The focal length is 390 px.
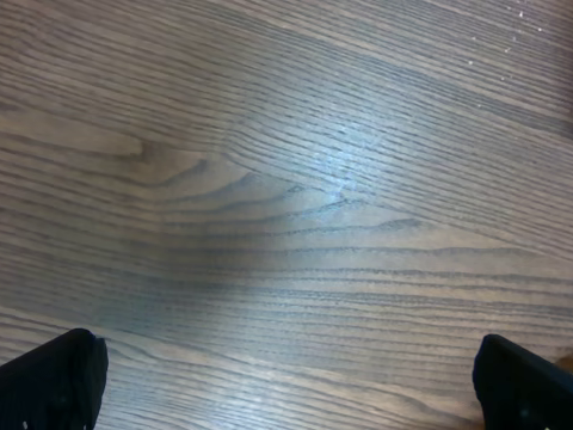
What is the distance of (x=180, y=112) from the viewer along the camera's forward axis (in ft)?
0.77

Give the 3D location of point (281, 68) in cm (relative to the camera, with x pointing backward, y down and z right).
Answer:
(-23.9, -9.0, -0.3)

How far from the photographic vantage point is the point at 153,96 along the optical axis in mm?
232

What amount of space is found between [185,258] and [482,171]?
207 millimetres

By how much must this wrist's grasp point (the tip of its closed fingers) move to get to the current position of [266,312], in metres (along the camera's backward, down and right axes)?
(-0.163, 0.031, -0.012)

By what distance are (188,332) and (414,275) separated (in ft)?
0.52

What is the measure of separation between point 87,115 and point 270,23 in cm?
12.3

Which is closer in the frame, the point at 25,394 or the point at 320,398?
the point at 25,394

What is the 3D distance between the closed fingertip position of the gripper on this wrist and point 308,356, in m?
0.18

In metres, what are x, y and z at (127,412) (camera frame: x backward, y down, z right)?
(-0.256, 0.132, -0.107)

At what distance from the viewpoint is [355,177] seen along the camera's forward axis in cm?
25.4

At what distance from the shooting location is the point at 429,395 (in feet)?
0.93

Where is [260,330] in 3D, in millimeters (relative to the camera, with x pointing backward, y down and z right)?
(-260, 77, -17)

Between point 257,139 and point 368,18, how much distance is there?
0.10m

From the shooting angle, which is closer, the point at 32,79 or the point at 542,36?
the point at 32,79

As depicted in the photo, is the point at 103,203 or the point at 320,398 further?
the point at 320,398

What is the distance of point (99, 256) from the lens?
0.24 metres

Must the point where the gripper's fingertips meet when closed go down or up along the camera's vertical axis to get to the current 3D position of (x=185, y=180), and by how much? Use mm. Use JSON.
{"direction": "up", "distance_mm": 55}

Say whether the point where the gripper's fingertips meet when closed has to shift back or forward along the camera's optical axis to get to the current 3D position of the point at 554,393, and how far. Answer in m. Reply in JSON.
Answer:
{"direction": "back", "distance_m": 0.026}

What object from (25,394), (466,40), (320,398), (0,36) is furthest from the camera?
(320,398)

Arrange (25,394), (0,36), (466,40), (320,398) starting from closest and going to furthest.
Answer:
(25,394), (0,36), (466,40), (320,398)

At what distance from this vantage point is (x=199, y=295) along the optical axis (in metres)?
0.25

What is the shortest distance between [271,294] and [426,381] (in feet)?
0.44

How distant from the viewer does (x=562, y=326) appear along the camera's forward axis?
11.34 inches

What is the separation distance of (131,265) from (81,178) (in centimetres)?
6.1

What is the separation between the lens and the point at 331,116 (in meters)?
0.25

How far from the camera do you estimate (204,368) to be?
25.9 cm
